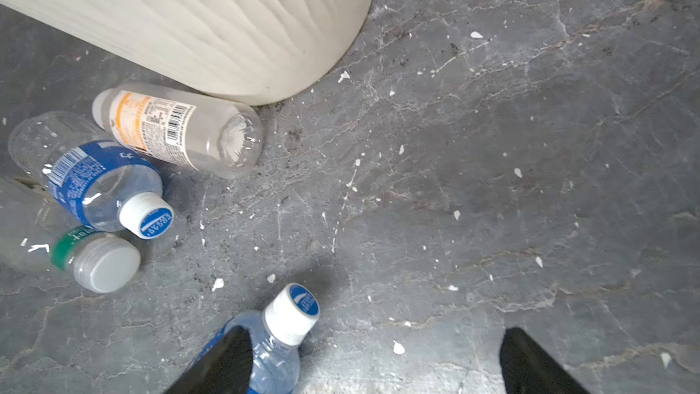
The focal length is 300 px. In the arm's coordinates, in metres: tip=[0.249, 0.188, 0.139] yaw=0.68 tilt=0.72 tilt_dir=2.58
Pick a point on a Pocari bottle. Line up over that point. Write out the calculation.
Pocari bottle: pixel (96, 174)
Where the gripper would land: (424, 280)
Error right in the image ≈ -0.245 m
Error up in the image ≈ 0.076 m
Image right, in the arm's axes = (cos(yaw), sin(yaw)) = (cos(0.68), sin(0.68)) = (0.778, 0.629)
Image up, in the arm's axes = (-sin(yaw), cos(yaw)) = (-0.629, 0.778)
Move = error right × image right + error up × image up = -0.245 × (0.778, 0.629) + 0.076 × (-0.629, 0.778) = (-0.238, -0.095) m
Target = tip + move = (0.249, 0.188) + (-0.238, -0.095) = (0.011, 0.093) m
Distance to move = √((-0.238)² + (-0.095)²) = 0.256 m
Lined up before the move (within 0.02 m)? 0.256 ≥ 0.02, so no
